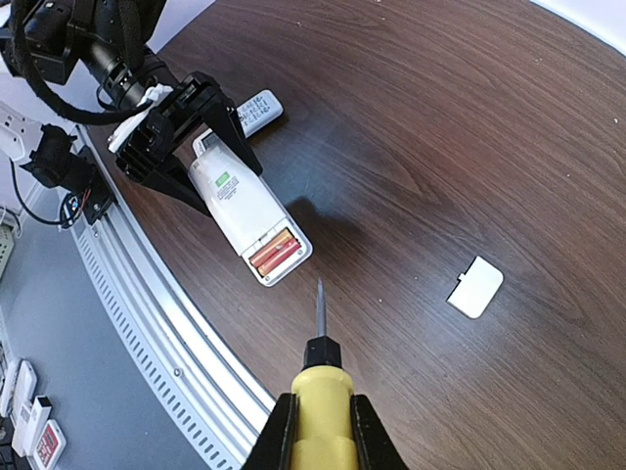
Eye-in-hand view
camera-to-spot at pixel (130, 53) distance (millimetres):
209
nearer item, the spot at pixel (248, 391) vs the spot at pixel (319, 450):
spot at pixel (319, 450)
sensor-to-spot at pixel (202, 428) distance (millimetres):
329
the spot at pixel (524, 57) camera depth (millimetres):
359
